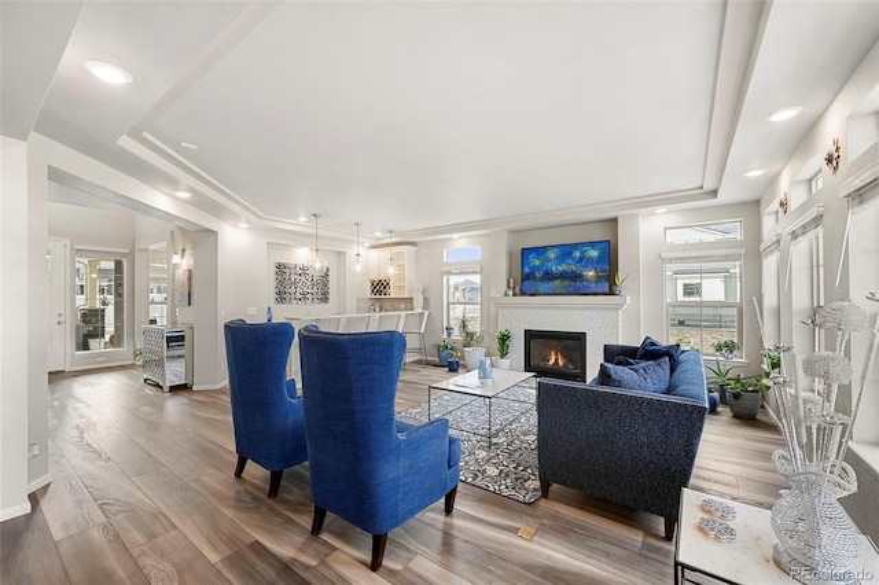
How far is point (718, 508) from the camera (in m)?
1.560
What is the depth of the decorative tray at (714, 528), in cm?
143.6
